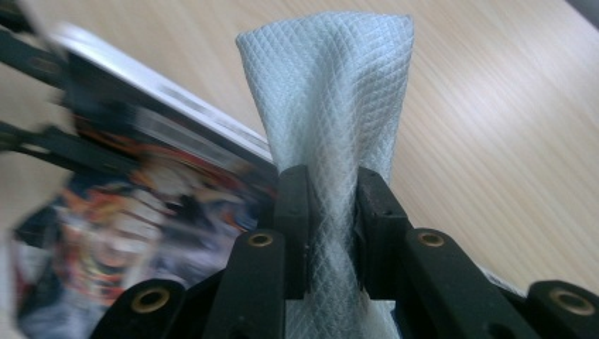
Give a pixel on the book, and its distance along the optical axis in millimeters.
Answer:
(141, 212), 176 millimeters

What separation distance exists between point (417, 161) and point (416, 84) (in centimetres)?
7.4

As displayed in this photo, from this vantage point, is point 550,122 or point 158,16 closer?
point 158,16

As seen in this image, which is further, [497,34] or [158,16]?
[497,34]

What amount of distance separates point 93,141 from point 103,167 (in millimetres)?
13

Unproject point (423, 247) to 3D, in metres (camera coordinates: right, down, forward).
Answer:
(0.027, 0.017, 0.066)

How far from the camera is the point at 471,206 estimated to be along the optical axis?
234mm

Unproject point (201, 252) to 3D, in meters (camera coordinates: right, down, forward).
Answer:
(-0.057, 0.049, 0.180)

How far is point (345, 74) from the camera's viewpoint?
0.280 feet

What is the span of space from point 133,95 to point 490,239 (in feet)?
0.811

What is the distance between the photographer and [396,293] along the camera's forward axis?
0.076m

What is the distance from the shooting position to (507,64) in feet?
0.976

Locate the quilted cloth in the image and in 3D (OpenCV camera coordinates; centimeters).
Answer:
(332,91), at (0.9, -2.2, 8.6)

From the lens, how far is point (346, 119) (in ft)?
0.279

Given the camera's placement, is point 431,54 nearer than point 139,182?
No

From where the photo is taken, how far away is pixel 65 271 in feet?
0.546

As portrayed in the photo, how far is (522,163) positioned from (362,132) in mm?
238

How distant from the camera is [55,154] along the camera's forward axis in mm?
130

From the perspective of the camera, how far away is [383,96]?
0.090m
